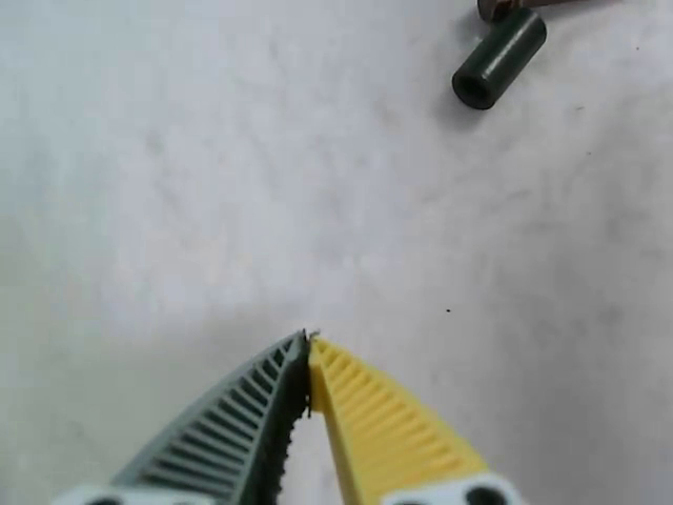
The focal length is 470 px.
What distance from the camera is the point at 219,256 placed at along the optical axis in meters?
0.161

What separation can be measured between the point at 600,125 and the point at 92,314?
0.188m

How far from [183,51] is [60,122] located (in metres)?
0.053

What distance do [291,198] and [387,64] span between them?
2.55 inches

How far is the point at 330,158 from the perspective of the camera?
0.170 metres

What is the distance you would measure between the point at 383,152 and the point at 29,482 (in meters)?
0.154

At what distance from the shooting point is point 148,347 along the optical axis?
0.501 feet

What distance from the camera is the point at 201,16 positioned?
0.190 meters

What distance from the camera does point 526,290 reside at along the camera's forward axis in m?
0.155

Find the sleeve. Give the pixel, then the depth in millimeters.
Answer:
(500, 58), 163 millimeters

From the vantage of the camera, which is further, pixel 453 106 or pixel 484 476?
pixel 453 106

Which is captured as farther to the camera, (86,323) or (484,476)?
(86,323)

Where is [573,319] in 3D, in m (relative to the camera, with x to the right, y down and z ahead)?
(0.075, 0.021, 0.153)

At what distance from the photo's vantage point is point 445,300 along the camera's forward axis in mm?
155

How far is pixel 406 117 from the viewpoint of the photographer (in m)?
0.175

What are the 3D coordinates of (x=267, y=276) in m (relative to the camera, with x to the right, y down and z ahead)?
(-0.024, 0.008, 0.158)

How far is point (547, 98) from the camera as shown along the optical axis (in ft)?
0.577
